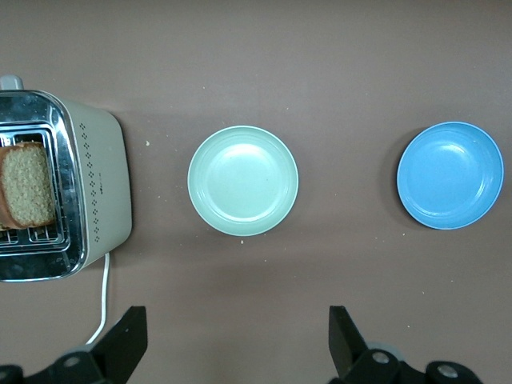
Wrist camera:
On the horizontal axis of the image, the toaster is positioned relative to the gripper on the left.
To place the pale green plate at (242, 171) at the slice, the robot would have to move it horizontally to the left in the image.
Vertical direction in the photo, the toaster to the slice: down.
